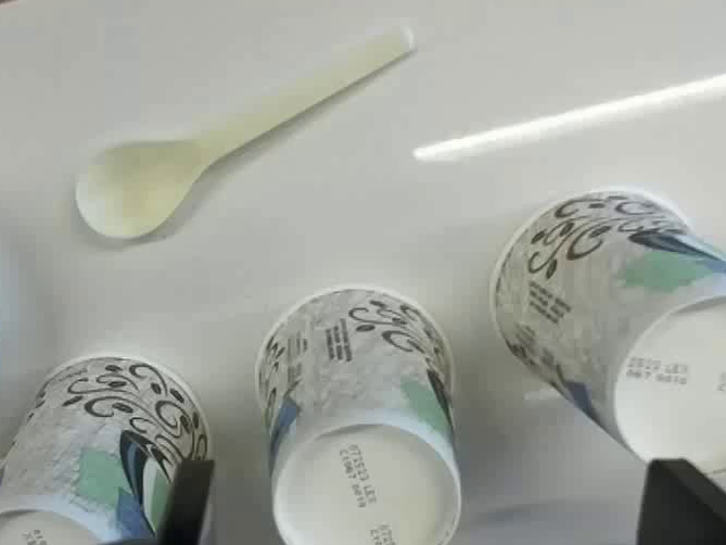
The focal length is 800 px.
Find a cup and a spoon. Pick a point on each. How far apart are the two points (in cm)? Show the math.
Cup: pixel (642, 324), depth ≈ 23.0 cm
Spoon: pixel (136, 179), depth ≈ 32.4 cm
Difference across the image ≈ 17.7 cm
Depth difference = 32.4 − 23.0 = 9.4 cm
Distance = √(difference across the image² + depth difference²) = √(17.7² + 9.4²) = 20.0 cm
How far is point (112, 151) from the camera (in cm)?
32.1
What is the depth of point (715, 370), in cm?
23.9
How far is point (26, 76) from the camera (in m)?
0.317
